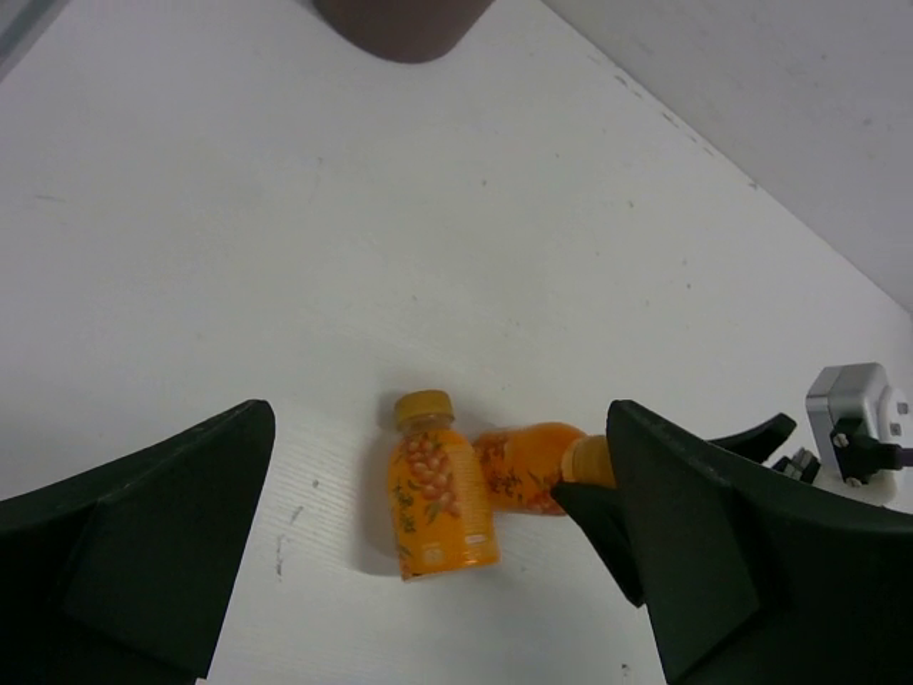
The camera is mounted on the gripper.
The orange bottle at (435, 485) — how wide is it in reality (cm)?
5.9 centimetres
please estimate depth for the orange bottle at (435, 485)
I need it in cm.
34.2 centimetres
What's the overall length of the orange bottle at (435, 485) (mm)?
115 millimetres
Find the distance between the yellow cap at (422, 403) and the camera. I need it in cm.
37.7 centimetres
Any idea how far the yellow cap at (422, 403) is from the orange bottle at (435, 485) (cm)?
6.0 centimetres
